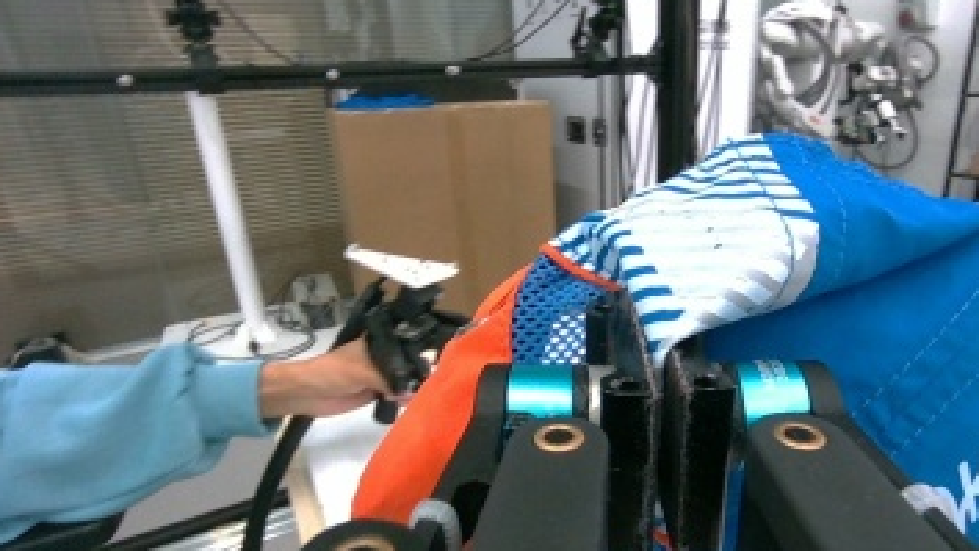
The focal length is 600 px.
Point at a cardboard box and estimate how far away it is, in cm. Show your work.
Pixel: (441, 195)
Endpoints: (344, 215), (553, 201)
Apparent size = sqrt((553 - 344)**2 + (215 - 201)**2) = 209 px
True size ~ 74.6 cm
Depth = focal length * true size / apparent size = 600 * 74.6 / 209 = 214.2 cm
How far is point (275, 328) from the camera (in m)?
2.265
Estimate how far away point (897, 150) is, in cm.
330.9
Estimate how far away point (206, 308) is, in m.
2.613
